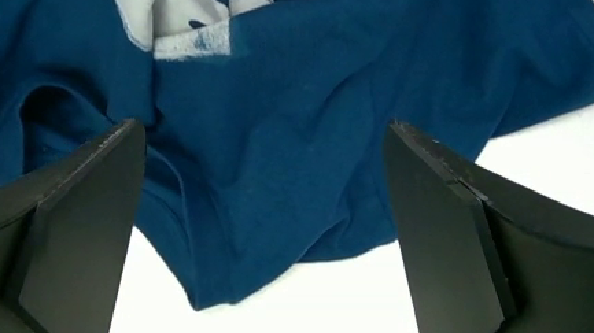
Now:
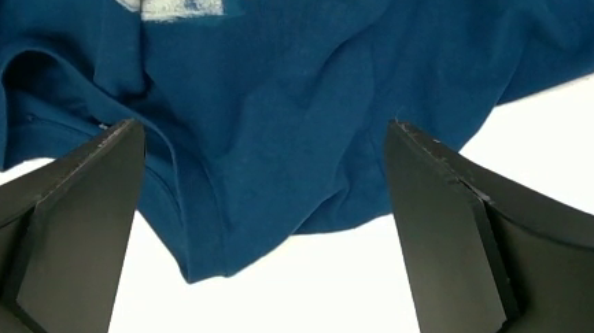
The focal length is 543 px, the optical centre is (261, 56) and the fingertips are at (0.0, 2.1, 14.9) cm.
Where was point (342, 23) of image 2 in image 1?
[343, 62]
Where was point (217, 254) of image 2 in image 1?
[224, 282]
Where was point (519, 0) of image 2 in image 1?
[510, 39]
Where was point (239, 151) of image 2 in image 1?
[244, 182]
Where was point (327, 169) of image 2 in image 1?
[329, 200]
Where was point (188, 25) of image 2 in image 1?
[198, 63]
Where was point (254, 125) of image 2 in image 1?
[259, 157]
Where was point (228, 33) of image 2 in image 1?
[235, 71]
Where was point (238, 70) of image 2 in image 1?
[244, 105]
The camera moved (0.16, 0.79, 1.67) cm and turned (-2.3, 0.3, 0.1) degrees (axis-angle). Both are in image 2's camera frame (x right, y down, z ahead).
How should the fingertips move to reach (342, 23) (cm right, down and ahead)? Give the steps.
Match in image 1: (343, 62)
Lens distortion: small
With the camera's turn undone = (343, 62) rotated by (2.3, -0.3, -0.1) degrees = (340, 40)
Disparity in y = 40 - 23 = 17 px
Pixels from centre = 40 - 56 = -16 px
Depth = (focal length * move down - pixels from centre * move ahead) / disparity = (543 * 0.79 - (-16) * 1.67) / 17 = (428.97 - (-26.72)) / 17 = 455.69 / 17 = 26.8 cm
Right of the camera = (x - centre x) * depth / focal length = (342 - 261) * 26.8 / 543 = 4.0 cm
Down from the camera = (y - centre y) * depth / focal length = (23 - 56) * 26.8 / 543 = -1.6 cm
From the fingertips = (right, down, depth) - fingertips = (4.0, -1.6, 26.8) - (0.0, 2.1, 14.9) = (4.0, -3.7, 11.9) cm
Would the fingertips close on that exact spot? no
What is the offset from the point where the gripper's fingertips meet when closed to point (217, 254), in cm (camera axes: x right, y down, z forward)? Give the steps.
Match in image 1: (224, 282)
Lens distortion: small
With the camera's turn undone = (224, 282) rotated by (2.3, -0.3, -0.1) degrees = (222, 257)
Disparity in x = 222 - 217 = 5 px, too small to triangulate
Depth: about 30.6 cm
Right of the camera = (x - centre x) * depth / focal length = (217 - 261) * 30.6 / 543 = -2.5 cm
Down from the camera = (y - centre y) * depth / focal length = (254 - 56) * 30.6 / 543 = 11.2 cm
From the fingertips = (right, down, depth) - fingertips = (-2.5, 11.2, 30.6) - (0.0, 2.1, 14.9) = (-2.5, 9.1, 15.7) cm
Would the fingertips close on that exact spot? no
